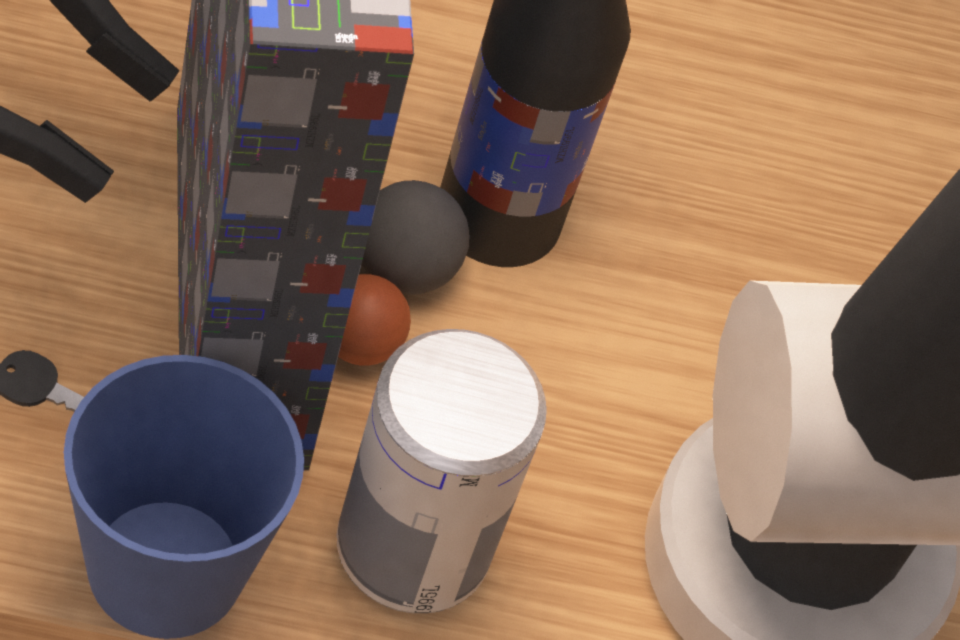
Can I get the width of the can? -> about 2.5 inches
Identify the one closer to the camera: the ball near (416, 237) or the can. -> the can
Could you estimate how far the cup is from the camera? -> about 40.0 inches
